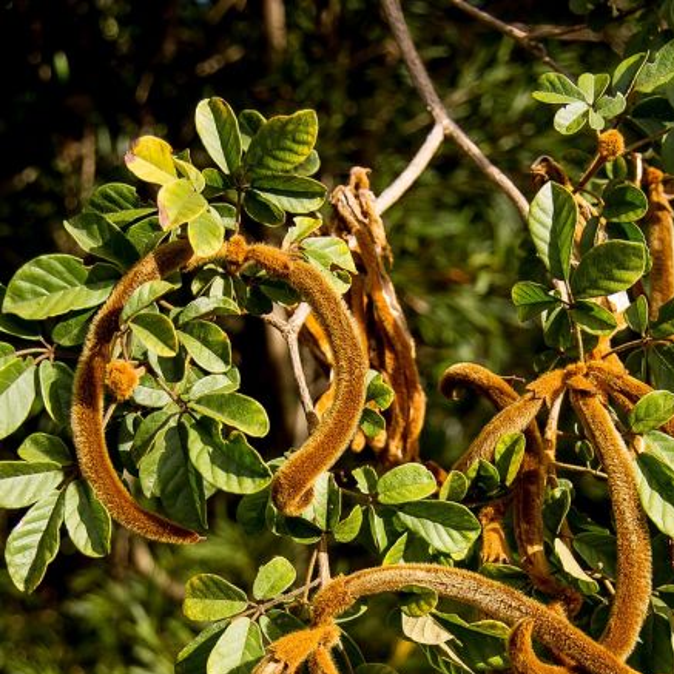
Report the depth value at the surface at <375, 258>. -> 880mm
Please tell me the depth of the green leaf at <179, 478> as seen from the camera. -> 763mm
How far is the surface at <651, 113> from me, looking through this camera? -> 872mm
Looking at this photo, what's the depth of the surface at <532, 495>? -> 781mm
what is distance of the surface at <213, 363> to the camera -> 765mm
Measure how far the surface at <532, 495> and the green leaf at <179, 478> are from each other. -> 146mm
